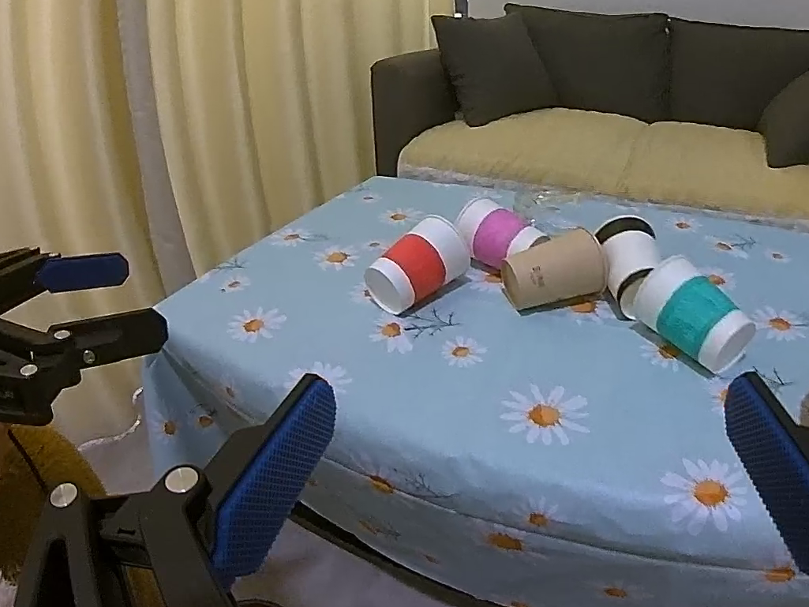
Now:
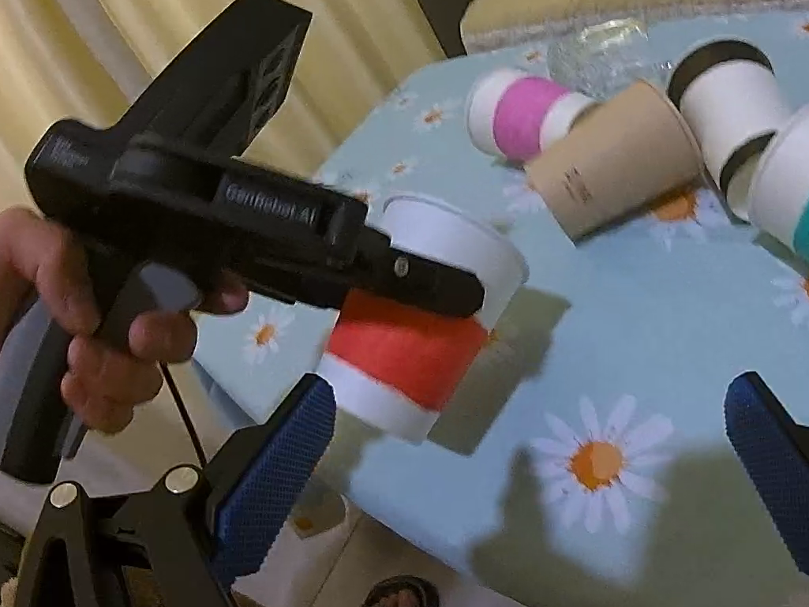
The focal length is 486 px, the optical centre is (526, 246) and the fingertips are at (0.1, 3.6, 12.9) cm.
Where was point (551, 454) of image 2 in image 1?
[515, 409]
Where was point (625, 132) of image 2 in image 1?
[570, 253]
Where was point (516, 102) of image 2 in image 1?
[496, 220]
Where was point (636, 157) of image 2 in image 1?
[573, 270]
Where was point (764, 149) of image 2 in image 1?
[645, 276]
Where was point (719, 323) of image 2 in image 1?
[611, 360]
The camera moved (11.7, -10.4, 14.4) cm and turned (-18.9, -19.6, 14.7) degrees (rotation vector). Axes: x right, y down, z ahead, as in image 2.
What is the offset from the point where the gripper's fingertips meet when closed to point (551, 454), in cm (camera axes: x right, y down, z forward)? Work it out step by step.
In image 1: (515, 409)
Lens distortion: small
With the camera's turn undone = (515, 409) rotated by (18.9, 19.6, -14.7) degrees = (705, 223)
Shift in y = 223 - 454 = -231 px
Pixels from centre = 223 - 246 = -23 px
Depth = (focal length × move down - pixels from centre × move ahead) / shift = (486 × (-10.4) - (-23) × 14.4) / (-231) = (-5054.4 - (-331.2)) / (-231) = -4723.2 / (-231) = 20.4 cm
Right of the camera ≈ 1.1 cm
Down from the camera ≈ 9.4 cm
Offset = (right, down, depth) - fingertips = (1.1, 9.4, 20.4) - (0.1, 3.6, 12.9) = (1.0, 5.8, 7.5) cm
Between the fingers? no
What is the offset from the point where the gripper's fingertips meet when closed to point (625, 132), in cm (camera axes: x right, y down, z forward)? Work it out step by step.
In image 1: (570, 253)
Lens distortion: small
With the camera's turn undone = (570, 253) rotated by (18.9, 19.6, -14.7) degrees = (736, 42)
Shift in x = 736 - 625 = 111 px
Pixels from centre = 736 - 526 = 210 px
Depth = (focal length × move right - pixels from centre × move ahead) / shift = (486 × 11.7 - 210 × 14.4) / 111 = (5686.2 - 3024) / 111 = 2662.2 / 111 = 24.0 cm
Right of the camera ≈ 5.1 cm
Down from the camera ≈ -5.8 cm
Offset = (right, down, depth) - fingertips = (5.1, -5.8, 24.0) - (0.1, 3.6, 12.9) = (5.0, -9.4, 11.1) cm
Between the fingers? no
